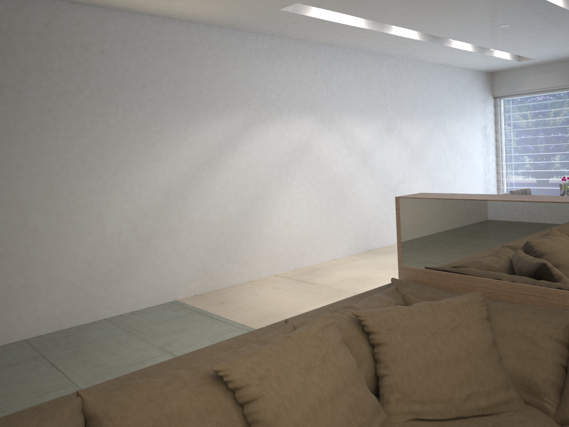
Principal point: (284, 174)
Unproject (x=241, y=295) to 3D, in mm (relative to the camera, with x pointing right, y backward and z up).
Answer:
(-388, -4426, -1087)

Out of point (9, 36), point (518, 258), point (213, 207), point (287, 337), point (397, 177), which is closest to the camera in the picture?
point (287, 337)

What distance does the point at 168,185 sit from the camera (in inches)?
171

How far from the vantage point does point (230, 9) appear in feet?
13.7

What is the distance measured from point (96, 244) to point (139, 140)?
92 centimetres

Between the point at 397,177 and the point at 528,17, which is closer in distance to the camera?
the point at 528,17

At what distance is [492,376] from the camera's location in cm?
153

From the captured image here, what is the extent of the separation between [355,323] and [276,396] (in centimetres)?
52

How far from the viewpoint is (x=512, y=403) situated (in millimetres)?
1522

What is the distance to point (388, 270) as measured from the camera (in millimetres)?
5083

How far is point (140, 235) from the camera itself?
416 cm

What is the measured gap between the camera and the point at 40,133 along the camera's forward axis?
3641mm

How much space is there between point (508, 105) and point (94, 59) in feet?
23.0

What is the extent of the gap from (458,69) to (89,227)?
610cm

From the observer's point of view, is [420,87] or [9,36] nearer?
[9,36]

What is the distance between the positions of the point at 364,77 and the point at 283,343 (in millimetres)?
5146

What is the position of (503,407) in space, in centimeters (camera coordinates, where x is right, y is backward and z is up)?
(67, -151, -72)

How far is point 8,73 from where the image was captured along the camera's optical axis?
138 inches

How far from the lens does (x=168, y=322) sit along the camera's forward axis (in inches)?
149

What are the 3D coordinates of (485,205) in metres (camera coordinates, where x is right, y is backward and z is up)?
(0.81, -1.98, -0.13)

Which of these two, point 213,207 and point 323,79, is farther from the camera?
point 323,79

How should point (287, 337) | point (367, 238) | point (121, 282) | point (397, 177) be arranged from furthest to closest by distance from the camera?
1. point (397, 177)
2. point (367, 238)
3. point (121, 282)
4. point (287, 337)

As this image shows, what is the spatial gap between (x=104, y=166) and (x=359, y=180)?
318 cm
